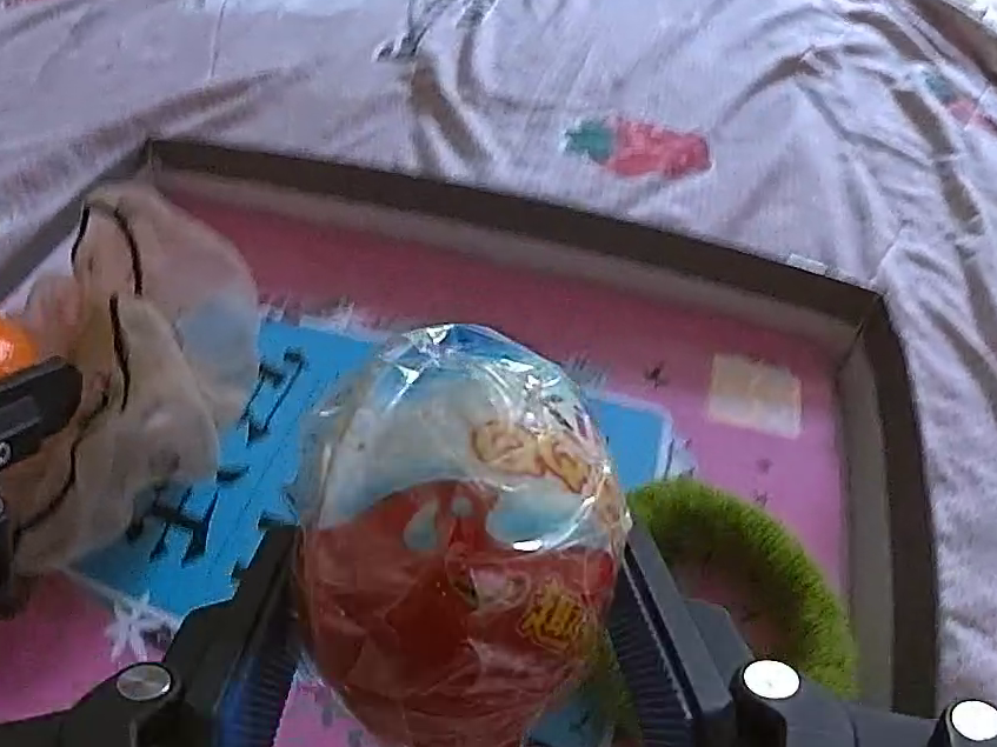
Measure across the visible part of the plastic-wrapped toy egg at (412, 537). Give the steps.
Physical size ≈ 4.5 cm
Opposite edges: (301, 501), (609, 603)
Apparent size = √((609 − 301)² + (603 − 501)²) = 324 px
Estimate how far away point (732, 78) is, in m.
0.383
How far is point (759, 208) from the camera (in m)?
0.306
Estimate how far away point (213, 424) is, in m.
0.177
